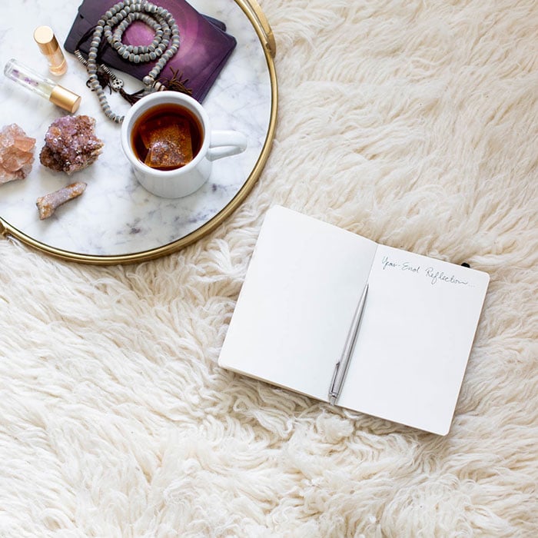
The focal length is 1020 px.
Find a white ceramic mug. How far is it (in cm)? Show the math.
Position in the image: (200, 160)
Endpoints: (121, 138), (243, 151)
Apparent span = √((243 − 121)² + (151 − 138)²) = 123 px
Real span ≈ 12.5 cm
Distance from the camera = focal length × real span / apparent span = 1020 × 12.5 / 123 = 103.7 cm
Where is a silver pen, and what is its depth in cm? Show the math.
Position in the image: (347, 351)
Endpoints: (332, 403), (367, 285)
Apparent span = √((367 − 332)² + (403 − 285)²) = 123 px
Real span ≈ 13.3 cm
Distance from the camera = focal length × real span / apparent span = 1020 × 13.3 / 123 = 110.3 cm
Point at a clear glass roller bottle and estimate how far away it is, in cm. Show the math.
Position in the image: (41, 85)
Endpoints: (5, 65), (78, 106)
Apparent span = √((78 − 5)² + (106 − 65)²) = 84 px
Real span ≈ 8.8 cm
Distance from the camera = focal length × real span / apparent span = 1020 × 8.8 / 84 = 106.9 cm
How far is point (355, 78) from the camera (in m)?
1.141
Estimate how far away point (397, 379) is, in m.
1.098
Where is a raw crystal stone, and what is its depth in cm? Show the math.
Position in the image: (71, 144)
Endpoints: (44, 165), (94, 124)
Apparent span = √((94 − 44)² + (165 − 124)²) = 65 px
Real span ≈ 6.9 cm
Distance from the camera = focal length × real span / apparent span = 1020 × 6.9 / 65 = 108.3 cm
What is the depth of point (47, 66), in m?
1.101
